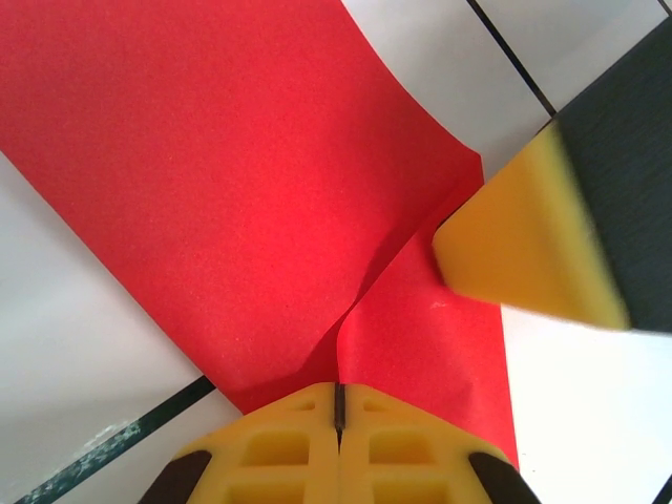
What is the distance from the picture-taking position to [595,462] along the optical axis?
11.4 cm

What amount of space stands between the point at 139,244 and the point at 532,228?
0.08 m

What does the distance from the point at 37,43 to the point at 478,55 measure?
0.13 m

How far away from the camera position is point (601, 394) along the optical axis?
4.75 inches

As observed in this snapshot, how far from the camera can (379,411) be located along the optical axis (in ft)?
0.26

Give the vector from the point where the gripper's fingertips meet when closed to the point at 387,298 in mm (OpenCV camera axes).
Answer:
(12, -23, 11)

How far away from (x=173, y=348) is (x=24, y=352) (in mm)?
28

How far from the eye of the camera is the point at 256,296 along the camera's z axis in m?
0.10

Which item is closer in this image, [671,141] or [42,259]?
[671,141]

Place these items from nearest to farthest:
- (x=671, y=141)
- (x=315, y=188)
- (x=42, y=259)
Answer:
(x=671, y=141)
(x=42, y=259)
(x=315, y=188)

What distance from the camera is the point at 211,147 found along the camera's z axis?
0.10 meters

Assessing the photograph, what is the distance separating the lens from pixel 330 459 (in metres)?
0.06

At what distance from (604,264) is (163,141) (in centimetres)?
9.5

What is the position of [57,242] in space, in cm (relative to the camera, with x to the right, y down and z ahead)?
(-6.0, -0.3, 8.9)

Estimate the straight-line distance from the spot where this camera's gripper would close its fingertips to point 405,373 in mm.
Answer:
18

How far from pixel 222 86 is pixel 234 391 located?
0.250 ft

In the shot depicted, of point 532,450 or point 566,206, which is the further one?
point 532,450

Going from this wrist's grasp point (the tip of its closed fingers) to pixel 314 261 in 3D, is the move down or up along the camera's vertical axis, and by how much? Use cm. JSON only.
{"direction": "up", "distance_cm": 3.2}

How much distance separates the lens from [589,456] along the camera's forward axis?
4.50 inches

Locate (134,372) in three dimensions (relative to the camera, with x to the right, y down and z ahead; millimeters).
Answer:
(-42, 25, 87)

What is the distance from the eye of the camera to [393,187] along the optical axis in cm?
11.7

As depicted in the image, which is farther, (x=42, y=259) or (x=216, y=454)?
(x=42, y=259)

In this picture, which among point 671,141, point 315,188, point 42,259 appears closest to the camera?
point 671,141

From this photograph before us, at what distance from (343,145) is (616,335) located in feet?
0.34

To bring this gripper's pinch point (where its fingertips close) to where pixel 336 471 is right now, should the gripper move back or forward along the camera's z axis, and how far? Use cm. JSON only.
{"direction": "back", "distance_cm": 3.4}

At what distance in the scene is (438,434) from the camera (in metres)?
0.07

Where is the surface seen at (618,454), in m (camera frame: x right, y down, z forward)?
(0.081, 0.057, 0.117)
